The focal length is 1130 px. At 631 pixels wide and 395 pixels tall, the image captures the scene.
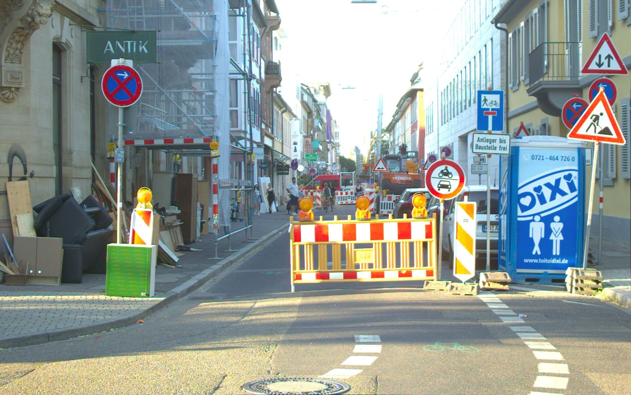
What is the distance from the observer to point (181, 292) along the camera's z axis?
16383 mm

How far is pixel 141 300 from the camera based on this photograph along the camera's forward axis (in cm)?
1504

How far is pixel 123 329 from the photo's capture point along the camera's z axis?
1242 cm

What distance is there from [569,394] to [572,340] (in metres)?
3.18

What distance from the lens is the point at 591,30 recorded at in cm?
3052

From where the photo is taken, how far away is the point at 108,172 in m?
22.0

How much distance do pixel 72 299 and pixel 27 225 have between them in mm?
2775

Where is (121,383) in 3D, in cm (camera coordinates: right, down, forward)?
(-149, 147, 876)

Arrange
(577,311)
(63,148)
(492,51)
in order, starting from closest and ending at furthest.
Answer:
1. (577,311)
2. (63,148)
3. (492,51)

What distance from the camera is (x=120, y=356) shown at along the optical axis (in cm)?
1035

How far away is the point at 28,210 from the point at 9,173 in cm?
62

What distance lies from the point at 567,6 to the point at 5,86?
2054 centimetres

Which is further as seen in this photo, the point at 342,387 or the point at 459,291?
the point at 459,291

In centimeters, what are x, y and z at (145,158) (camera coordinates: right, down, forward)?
(-378, -77, 2532)

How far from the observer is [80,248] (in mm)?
17218

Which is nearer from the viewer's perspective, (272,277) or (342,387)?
(342,387)

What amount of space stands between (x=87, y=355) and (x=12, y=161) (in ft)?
24.6

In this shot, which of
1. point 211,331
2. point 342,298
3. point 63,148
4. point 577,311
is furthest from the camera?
point 63,148

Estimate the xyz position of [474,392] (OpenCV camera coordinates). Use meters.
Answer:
(1.19, 1.46, 8.33)

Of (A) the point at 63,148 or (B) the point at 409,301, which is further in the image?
(A) the point at 63,148

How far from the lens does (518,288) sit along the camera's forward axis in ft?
54.8

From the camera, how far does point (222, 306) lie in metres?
14.9

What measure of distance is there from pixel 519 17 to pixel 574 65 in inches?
373
